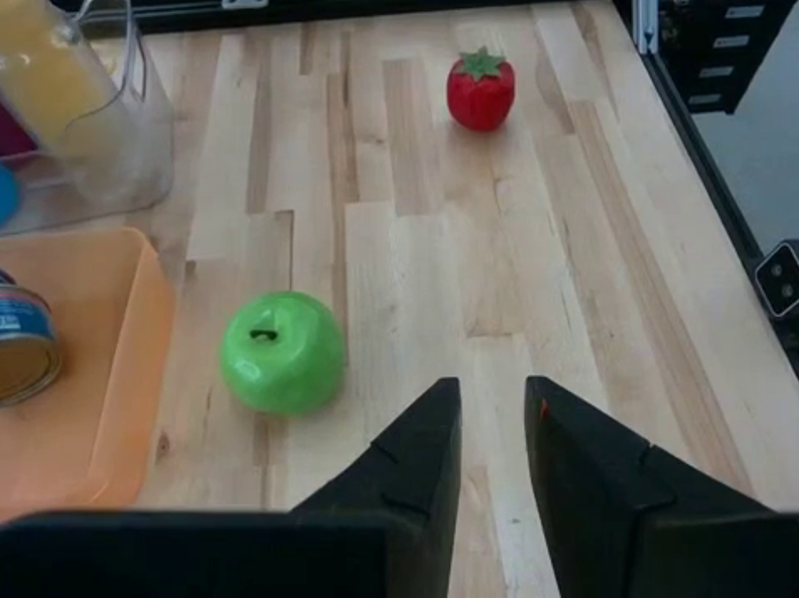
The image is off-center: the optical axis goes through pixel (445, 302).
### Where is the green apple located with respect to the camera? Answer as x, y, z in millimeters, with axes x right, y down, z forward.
[-96, 30, 326]

